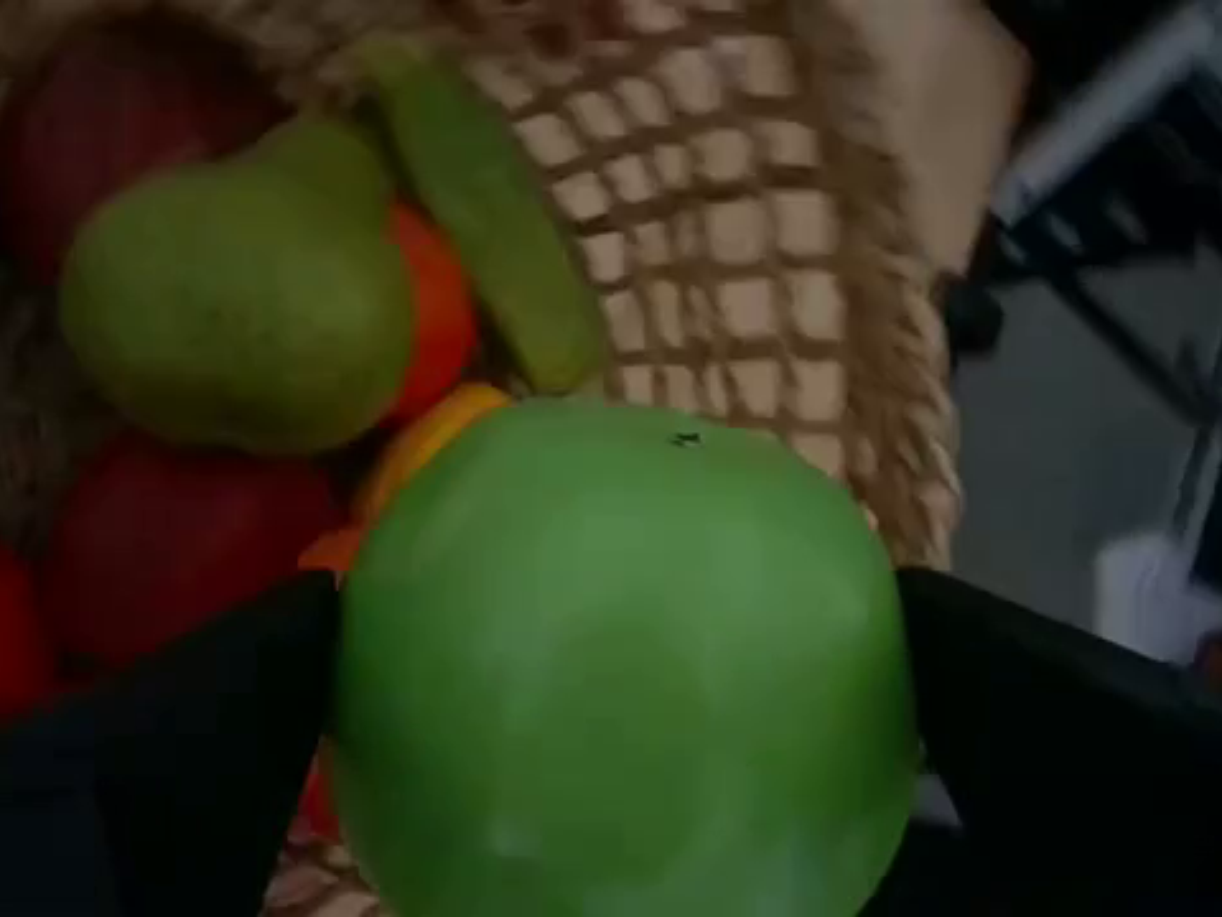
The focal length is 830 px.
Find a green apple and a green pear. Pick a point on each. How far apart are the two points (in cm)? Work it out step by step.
Green apple: at (617, 648), depth ≈ 8.2 cm
Green pear: at (238, 301), depth ≈ 18.7 cm
Offset in the image plane ≈ 9.5 cm
Depth offset = 18.7 - 8.2 = 10.5 cm
Total distance = √(offset in the image plane² + depth offset²) = √(9.5² + 10.5²) = 14.2 cm
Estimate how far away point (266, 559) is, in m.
0.232
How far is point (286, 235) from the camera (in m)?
0.190
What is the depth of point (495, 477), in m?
0.094
